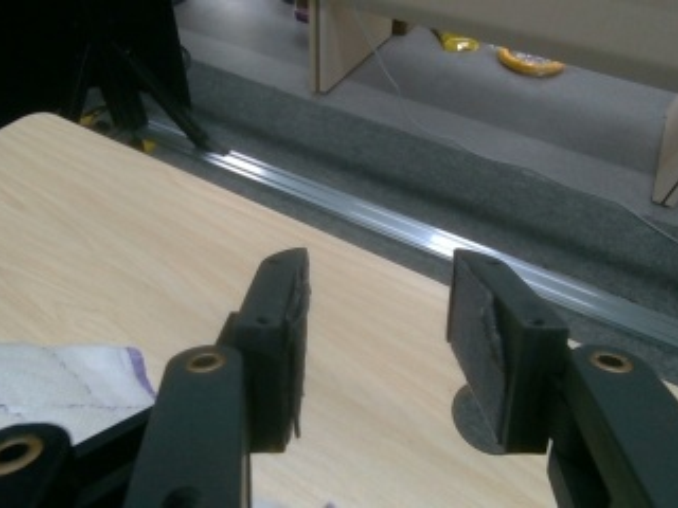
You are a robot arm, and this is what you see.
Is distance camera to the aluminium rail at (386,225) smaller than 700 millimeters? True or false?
False
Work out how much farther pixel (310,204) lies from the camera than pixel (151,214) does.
924 millimeters farther.
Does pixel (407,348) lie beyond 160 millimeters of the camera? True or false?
True
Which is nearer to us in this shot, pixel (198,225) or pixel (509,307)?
Closer: pixel (509,307)
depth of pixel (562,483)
Around 67 millimeters.
